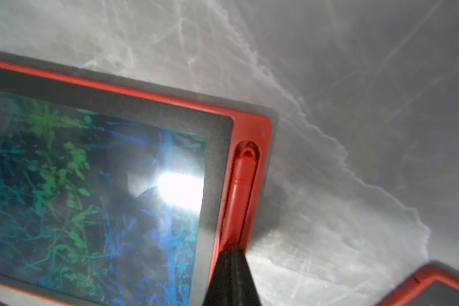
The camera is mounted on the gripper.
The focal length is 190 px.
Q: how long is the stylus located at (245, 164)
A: approx. 0.046m
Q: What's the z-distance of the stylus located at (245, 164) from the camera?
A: approx. 0.077m
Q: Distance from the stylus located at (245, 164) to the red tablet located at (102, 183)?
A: approx. 0.069m
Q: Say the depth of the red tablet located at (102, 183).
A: approx. 0.093m
